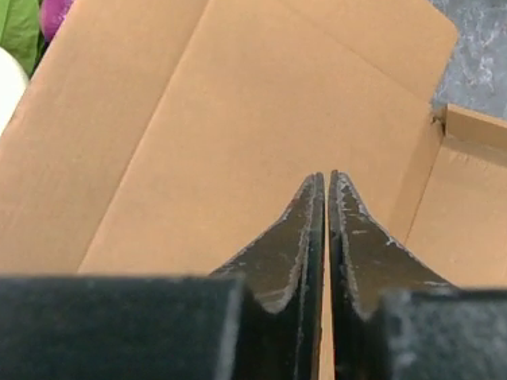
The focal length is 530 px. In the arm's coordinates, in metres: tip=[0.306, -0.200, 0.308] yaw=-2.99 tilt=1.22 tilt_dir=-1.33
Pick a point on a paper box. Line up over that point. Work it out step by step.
Paper box: at (200, 82)
Where the gripper would land: (415, 264)
Error right in the image ≈ -0.092 m
Error up in the image ≈ 0.081 m
Image right, in the arm's axes = (cos(yaw), sin(yaw)) = (cos(-2.99), sin(-2.99)) = (-0.989, -0.151)
Image up, in the arm's axes = (-sin(yaw), cos(yaw)) = (0.151, -0.989)
Move = error right · image right + error up · image up = -0.092 · (-0.989, -0.151) + 0.081 · (0.151, -0.989) = (0.103, -0.066) m
Goal = tip + move = (0.306, -0.200) + (0.103, -0.066) = (0.409, -0.266) m
Length of the move = √(0.103² + (-0.066)²) = 0.122 m
Already lined up (within 0.02 m)? 0.122 ≥ 0.02, so no
